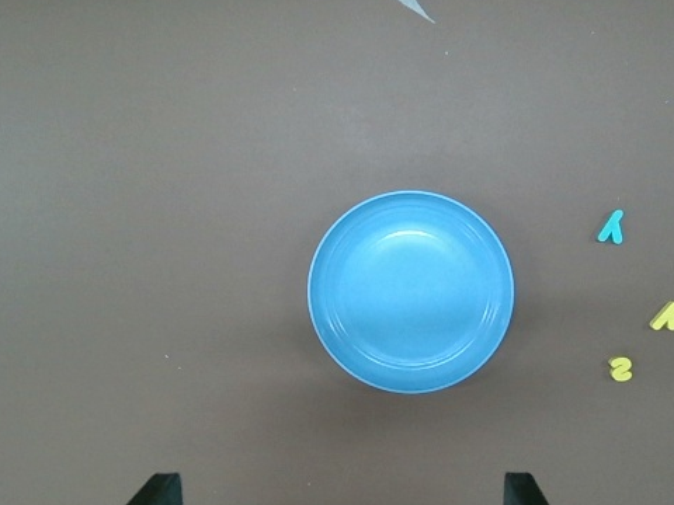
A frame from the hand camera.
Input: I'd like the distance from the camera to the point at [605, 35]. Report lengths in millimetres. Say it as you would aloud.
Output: Five hundred millimetres
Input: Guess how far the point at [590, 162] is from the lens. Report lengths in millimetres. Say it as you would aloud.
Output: Five hundred ten millimetres
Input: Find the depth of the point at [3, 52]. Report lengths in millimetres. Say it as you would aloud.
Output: Five hundred seventy-four millimetres
